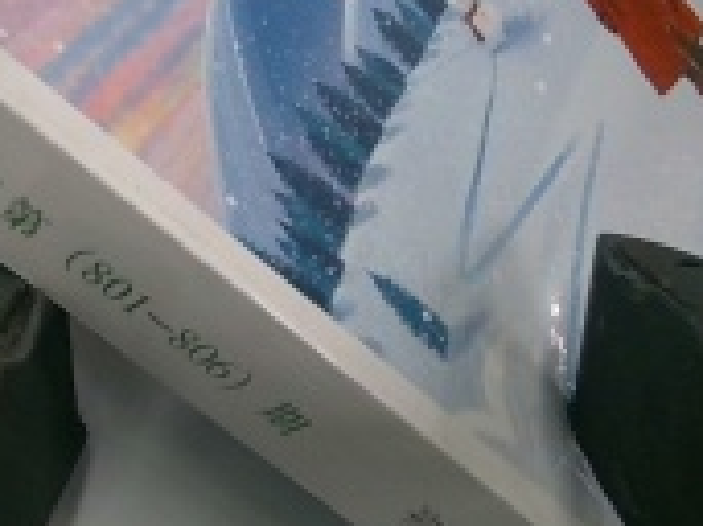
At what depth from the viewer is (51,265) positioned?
0.079 metres

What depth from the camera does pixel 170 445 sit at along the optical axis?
10.4 centimetres

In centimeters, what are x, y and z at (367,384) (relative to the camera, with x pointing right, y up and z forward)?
(0.1, -1.1, 8.2)

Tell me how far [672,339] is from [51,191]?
5.7cm

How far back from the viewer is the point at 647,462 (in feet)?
0.287

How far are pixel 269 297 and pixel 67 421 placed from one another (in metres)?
0.027

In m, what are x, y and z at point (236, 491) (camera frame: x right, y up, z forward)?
(-0.015, -0.029, 0.111)

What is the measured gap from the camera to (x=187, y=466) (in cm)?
10.8

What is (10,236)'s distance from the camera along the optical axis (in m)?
0.078

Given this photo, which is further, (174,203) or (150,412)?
(150,412)

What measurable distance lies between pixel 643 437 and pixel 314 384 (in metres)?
0.033

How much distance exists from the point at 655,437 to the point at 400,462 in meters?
0.024

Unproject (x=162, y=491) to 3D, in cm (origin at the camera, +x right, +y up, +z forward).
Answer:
(-2.3, -2.8, 10.7)

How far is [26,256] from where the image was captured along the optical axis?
0.079 metres

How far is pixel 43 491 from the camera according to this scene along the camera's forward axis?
3.14 inches

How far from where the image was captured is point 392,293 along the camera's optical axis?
0.097 meters

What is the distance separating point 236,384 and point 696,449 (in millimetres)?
41

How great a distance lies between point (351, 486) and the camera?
0.089 metres
